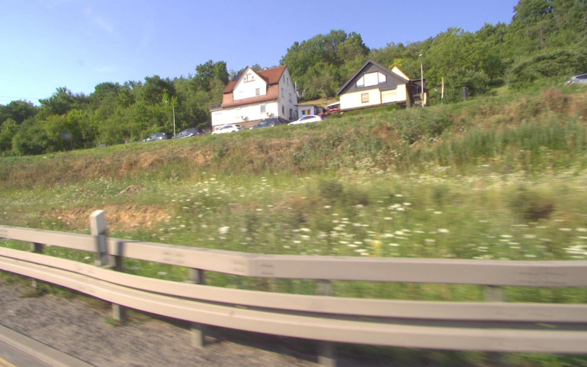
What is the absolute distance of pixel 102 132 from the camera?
6775cm

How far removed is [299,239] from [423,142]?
16583mm

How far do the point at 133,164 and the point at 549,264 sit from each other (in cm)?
3484

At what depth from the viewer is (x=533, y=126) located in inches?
676

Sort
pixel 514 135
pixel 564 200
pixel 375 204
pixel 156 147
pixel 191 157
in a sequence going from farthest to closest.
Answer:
pixel 156 147 > pixel 191 157 > pixel 514 135 > pixel 375 204 > pixel 564 200

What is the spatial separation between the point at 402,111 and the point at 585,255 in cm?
2541

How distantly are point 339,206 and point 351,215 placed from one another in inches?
25.0

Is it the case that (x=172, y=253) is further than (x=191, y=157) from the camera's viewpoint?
No

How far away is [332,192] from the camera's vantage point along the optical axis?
8584 mm

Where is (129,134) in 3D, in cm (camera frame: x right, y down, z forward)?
(-3314, -951, 7006)

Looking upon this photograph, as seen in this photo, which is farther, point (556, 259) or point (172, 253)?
point (172, 253)

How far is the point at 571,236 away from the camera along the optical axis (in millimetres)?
6365

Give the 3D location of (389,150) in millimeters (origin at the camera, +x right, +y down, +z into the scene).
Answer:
(6026, -2005, 22166)

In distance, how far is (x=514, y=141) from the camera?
55.6 ft

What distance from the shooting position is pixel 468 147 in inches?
705

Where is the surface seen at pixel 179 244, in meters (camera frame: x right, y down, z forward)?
(-2.42, 1.24, 7.37)

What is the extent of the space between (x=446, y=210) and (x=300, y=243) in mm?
3053

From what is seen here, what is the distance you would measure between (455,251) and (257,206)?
18.1 feet

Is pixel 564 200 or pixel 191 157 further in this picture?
pixel 191 157

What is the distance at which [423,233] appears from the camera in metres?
5.69

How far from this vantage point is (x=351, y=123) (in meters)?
29.7

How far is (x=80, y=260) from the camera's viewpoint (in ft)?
27.5

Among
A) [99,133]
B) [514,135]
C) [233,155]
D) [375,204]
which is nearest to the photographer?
[375,204]
